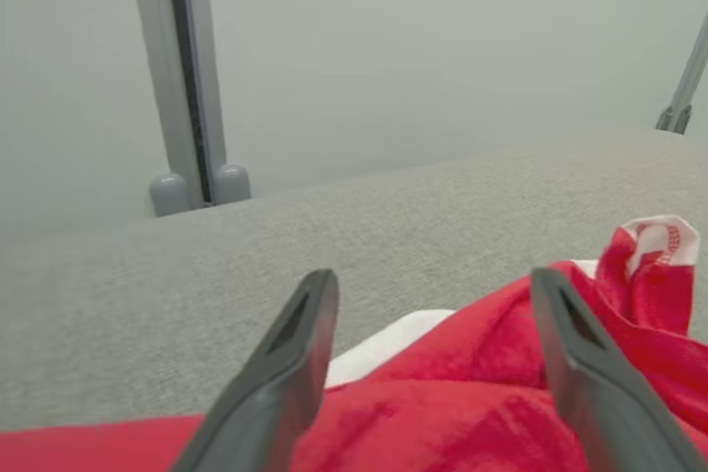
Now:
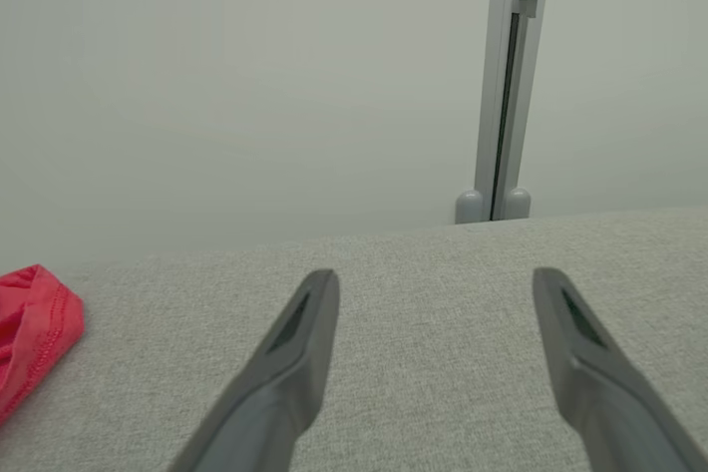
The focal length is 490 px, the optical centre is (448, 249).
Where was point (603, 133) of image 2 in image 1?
[318, 93]
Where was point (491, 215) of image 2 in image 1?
[205, 198]
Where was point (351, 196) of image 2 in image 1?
out of view
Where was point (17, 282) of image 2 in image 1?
out of view
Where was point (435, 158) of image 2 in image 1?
[101, 138]
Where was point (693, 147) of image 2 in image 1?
[420, 102]
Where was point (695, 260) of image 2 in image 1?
[341, 253]
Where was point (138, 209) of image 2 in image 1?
out of view
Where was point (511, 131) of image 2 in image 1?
[201, 97]
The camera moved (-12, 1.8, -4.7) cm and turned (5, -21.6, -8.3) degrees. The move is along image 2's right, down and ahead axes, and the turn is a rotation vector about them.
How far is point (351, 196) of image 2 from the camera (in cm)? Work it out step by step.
Match in image 1: out of view, so can't triangulate
Depth ≈ 66.5 cm
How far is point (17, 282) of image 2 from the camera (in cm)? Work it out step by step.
Match in image 1: out of view, so can't triangulate
Depth ≈ 26.3 cm
